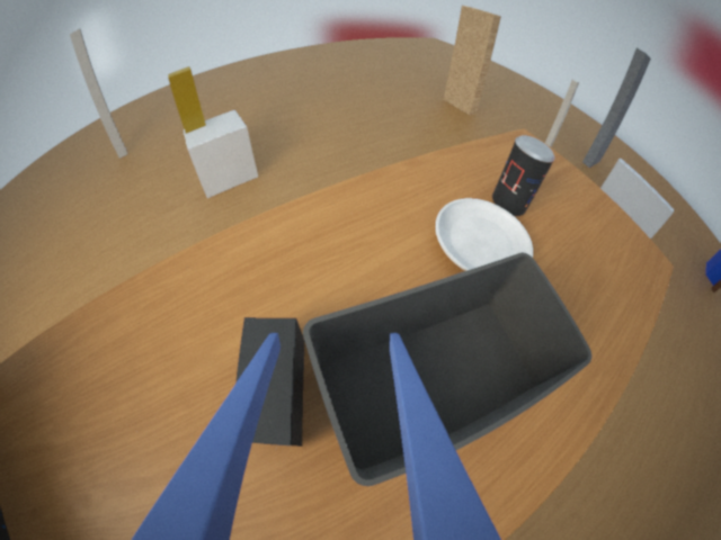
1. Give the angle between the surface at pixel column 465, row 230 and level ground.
0 degrees
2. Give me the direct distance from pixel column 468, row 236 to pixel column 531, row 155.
15 cm
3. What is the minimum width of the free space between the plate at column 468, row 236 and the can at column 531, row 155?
1 cm
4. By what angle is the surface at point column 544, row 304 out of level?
90 degrees
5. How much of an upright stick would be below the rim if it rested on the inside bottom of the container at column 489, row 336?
10 cm
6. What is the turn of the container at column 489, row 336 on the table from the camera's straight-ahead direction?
67 degrees
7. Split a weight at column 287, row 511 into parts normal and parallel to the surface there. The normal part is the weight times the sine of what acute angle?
90 degrees
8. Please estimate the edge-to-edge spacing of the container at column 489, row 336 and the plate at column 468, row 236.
3 cm
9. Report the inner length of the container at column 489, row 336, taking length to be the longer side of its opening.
22 cm
